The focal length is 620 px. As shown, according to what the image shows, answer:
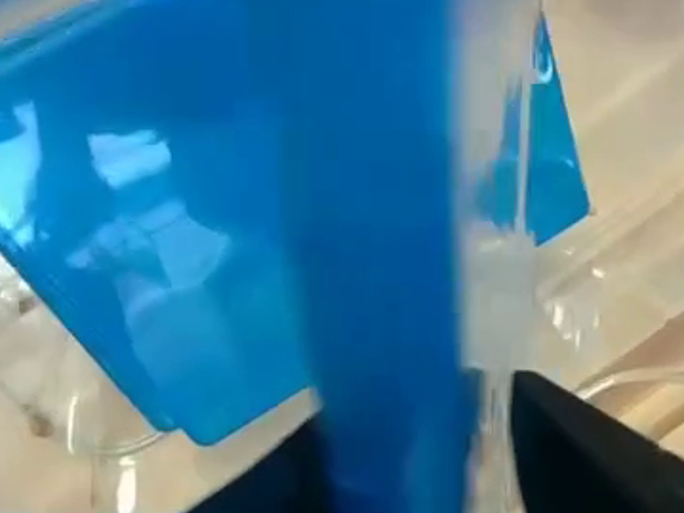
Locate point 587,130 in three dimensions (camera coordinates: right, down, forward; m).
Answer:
(0.100, -0.051, 0.245)

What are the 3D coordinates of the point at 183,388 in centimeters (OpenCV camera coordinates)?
(-4.7, 4.0, 18.9)

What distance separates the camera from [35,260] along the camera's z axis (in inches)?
6.47

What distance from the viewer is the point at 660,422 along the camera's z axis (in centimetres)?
34.6

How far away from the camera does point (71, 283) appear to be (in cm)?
16.9

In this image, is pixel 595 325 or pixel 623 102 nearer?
pixel 623 102

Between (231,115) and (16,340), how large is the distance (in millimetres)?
112

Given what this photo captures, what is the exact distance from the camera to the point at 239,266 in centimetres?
17.9

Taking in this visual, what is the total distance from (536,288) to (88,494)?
20.4cm

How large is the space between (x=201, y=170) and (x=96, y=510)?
160 millimetres

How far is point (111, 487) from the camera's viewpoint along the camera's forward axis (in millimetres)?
246

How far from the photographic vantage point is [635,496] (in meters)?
0.060

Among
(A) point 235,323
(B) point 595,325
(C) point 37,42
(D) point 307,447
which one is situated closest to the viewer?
(D) point 307,447

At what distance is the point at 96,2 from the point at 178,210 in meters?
0.051

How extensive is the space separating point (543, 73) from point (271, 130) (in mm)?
92

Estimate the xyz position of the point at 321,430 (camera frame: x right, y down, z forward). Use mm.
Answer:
(-3, 22, 78)

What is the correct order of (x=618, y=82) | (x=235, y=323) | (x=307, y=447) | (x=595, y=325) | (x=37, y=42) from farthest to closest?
1. (x=595, y=325)
2. (x=618, y=82)
3. (x=235, y=323)
4. (x=37, y=42)
5. (x=307, y=447)

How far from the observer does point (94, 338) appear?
0.176m

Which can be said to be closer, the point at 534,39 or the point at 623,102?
the point at 534,39

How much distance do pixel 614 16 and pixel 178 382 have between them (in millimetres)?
202

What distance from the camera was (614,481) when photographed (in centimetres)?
6.3

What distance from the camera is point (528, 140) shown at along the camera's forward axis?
0.654 ft

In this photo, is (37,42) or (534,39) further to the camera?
(534,39)
